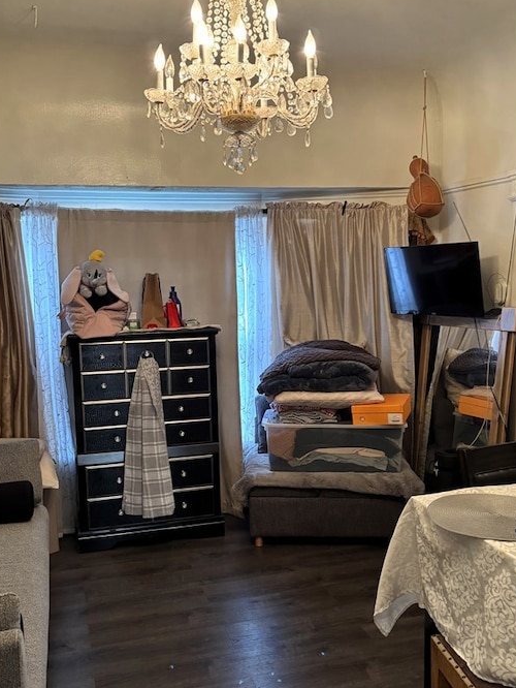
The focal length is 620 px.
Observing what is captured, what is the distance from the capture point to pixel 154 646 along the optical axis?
106 inches

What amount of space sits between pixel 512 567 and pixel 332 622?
4.99 feet

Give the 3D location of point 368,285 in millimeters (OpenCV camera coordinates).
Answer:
(731, -384, 4090)

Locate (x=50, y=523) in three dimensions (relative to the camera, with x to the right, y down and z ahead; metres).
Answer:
(-1.20, 1.03, 3.52)

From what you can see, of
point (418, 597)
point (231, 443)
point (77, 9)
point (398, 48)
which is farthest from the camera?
point (231, 443)

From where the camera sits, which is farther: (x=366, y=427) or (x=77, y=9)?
(x=366, y=427)

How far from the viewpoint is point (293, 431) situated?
368cm

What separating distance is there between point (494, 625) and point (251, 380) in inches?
108

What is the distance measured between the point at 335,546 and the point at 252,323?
152 centimetres

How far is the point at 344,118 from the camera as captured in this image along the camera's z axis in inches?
156

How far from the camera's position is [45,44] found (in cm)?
336

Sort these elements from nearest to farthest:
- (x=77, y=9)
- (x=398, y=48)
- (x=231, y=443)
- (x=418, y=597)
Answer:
(x=418, y=597), (x=77, y=9), (x=398, y=48), (x=231, y=443)

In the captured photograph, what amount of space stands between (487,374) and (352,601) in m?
1.45

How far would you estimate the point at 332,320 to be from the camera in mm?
4115

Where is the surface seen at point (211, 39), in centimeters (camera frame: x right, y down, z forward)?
(-15, -98, 200)

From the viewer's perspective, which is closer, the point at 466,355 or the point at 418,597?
the point at 418,597

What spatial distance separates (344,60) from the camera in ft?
11.9

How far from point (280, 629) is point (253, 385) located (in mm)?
1735

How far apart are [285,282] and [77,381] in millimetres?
1456

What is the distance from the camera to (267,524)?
3.62 meters

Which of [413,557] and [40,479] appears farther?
[40,479]

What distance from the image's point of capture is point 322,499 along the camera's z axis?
142 inches

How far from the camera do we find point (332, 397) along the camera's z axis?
12.0 ft
